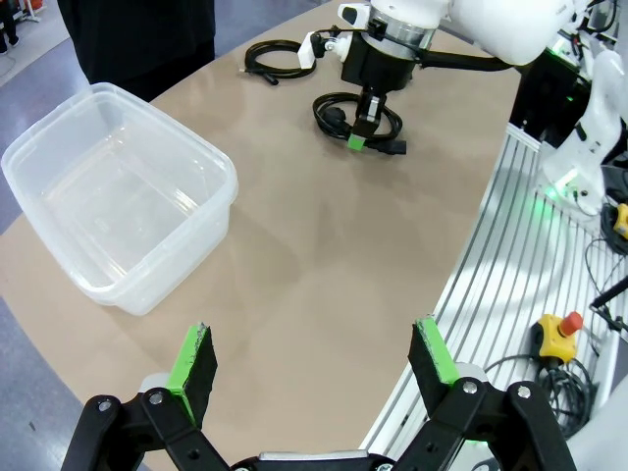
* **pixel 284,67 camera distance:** 27 in.
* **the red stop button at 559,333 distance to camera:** 21 in.
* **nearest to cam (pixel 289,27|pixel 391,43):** Pixel 391,43.
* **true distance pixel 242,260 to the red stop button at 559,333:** 22 in.
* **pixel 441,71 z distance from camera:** 29 in.
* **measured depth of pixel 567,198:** 30 in.
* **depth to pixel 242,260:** 17 in.
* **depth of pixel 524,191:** 31 in.
